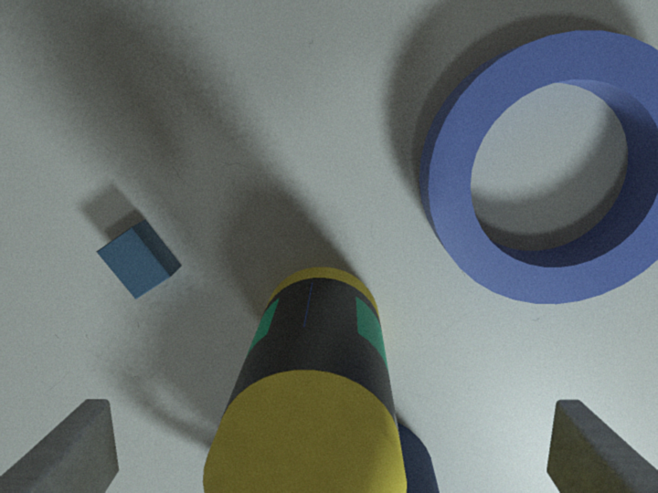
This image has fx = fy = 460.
The bottle at (312, 397) appears at a camera distance of 12.3 cm.
The spot at pixel (590, 141) appears at a camera distance of 20.3 cm.
The block at (140, 258) appears at a camera distance of 20.8 cm.
The spot at pixel (231, 229) appears at a camera distance of 22.0 cm.
The spot at pixel (535, 329) appears at a camera distance of 23.0 cm.
The spot at pixel (363, 333) appears at a camera distance of 17.1 cm.
